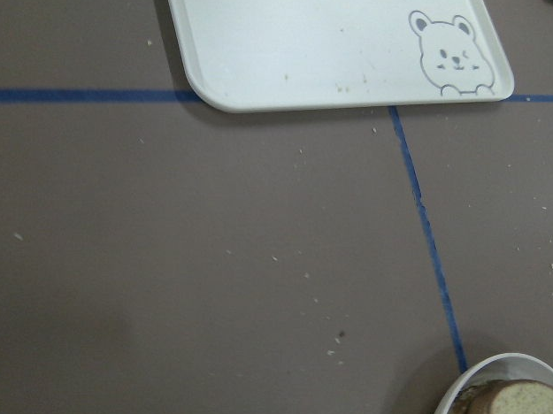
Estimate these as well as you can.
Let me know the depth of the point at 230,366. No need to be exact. 27 centimetres.
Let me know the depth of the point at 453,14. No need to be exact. 47 centimetres.
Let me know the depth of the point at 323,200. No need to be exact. 33 centimetres.
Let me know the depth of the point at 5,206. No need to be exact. 24 centimetres.
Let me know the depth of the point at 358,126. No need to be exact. 37 centimetres.
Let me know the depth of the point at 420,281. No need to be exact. 35 centimetres.
